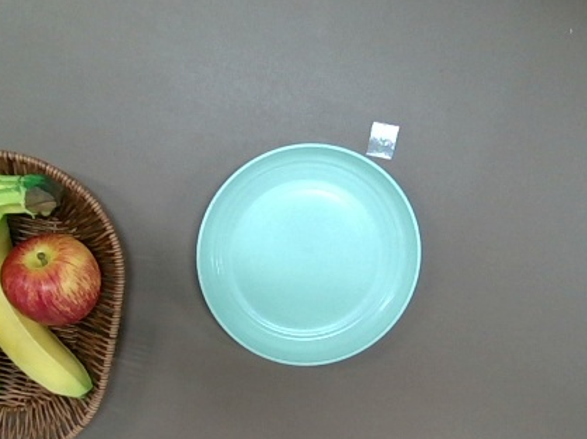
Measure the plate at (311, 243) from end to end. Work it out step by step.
Real size ~ 19.7 cm
Edge pixels: (229, 334), (388, 175)
Size in the image = sqrt((388 - 229)**2 + (334 - 175)**2) = 225 px
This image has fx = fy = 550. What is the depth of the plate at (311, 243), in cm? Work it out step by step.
Depth = focal length * real size / size in the image = 550 * 19.7 / 225 = 48.2 cm
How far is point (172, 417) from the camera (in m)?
0.53
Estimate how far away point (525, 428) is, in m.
0.55
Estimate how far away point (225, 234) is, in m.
0.48
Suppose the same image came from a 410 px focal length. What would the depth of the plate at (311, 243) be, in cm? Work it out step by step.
Depth = focal length * real size / size in the image = 410 * 19.7 / 225 = 35.9 cm
